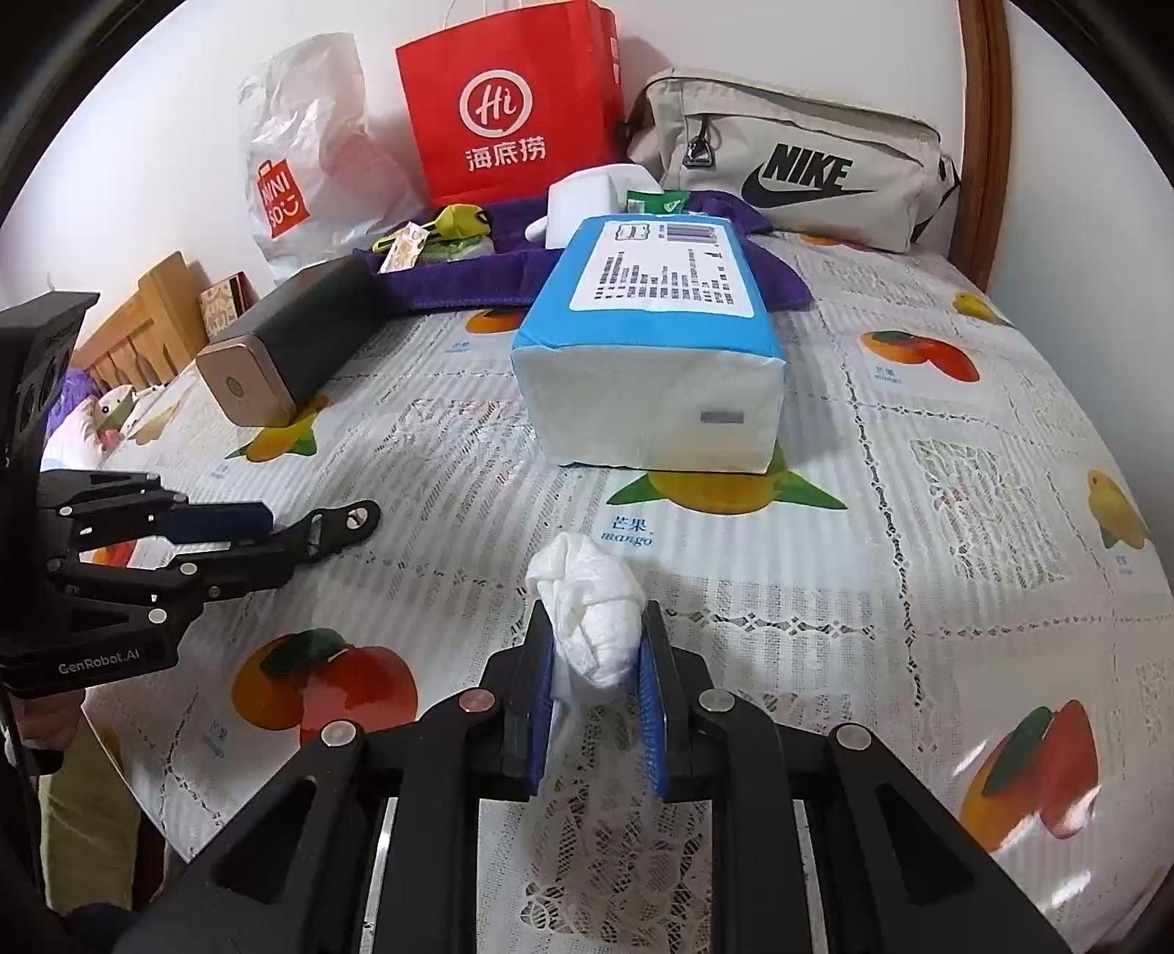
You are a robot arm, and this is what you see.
If I'm looking through this camera, how far away is the strap at [334, 525] in inches? Digits only.
6.5
Does a 0.5 in opening suffice to grasp the crumpled white tissue wad at [591, 617] across its width?
No
Estimate depth: the crumpled white tissue wad at [591, 617]. Use inches. Digits only.
4.1
Which one is deeper in the image, the blue tissue pack at [654, 353] or the Nike pouch at [793, 169]?
Nike pouch
The Miniso bag at [294, 177] is how far from the camera in inches? Digits only.
13.1
